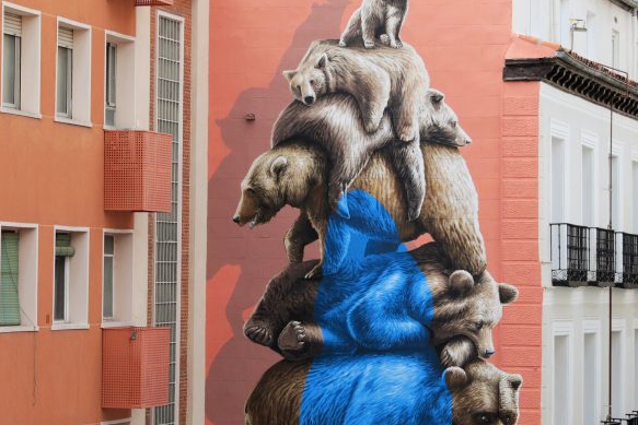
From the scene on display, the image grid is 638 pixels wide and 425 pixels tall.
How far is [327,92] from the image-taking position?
31.5 metres

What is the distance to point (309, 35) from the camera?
3171 centimetres

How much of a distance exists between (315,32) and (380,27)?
106 centimetres

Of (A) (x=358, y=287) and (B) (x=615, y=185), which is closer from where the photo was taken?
(A) (x=358, y=287)

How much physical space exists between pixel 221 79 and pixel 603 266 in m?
8.04

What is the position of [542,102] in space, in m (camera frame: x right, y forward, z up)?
(3.52, 31.40, 1.74)

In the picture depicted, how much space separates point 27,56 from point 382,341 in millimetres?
8089

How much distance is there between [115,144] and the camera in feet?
93.0

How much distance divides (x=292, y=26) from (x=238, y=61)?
107 cm

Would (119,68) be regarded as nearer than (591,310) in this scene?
Yes

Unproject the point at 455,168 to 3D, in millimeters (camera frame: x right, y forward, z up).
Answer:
(2159, 31376, 690)

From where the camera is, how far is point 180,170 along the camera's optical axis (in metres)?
31.5

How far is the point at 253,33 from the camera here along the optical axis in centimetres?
3202

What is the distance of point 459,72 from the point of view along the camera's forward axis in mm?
31388

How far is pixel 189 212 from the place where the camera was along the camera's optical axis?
31820 mm

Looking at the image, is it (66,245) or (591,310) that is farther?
(591,310)

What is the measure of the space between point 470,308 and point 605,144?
253 inches

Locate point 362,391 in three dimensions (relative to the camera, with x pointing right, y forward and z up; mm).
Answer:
(694, 31460, -2847)

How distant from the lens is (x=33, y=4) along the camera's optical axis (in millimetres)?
26308

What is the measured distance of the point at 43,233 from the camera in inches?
1053

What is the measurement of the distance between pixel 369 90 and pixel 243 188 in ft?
8.57
